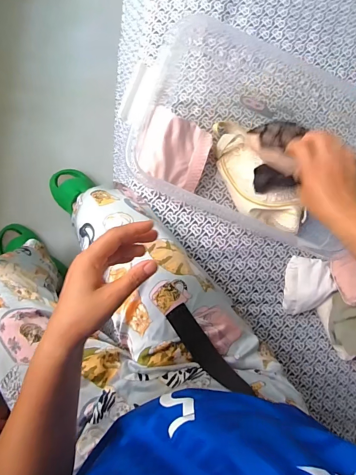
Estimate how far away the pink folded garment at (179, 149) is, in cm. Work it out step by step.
Edges: (143, 133), (206, 163)
Physical size ~ 11.7 cm
Size in pixels = sqrt((206 - 143)**2 + (163 - 133)**2) = 70 px
Focal length ~ 330 px
Depth = focal length * physical size / size in pixels = 330 * 11.7 / 70 = 55.2 cm
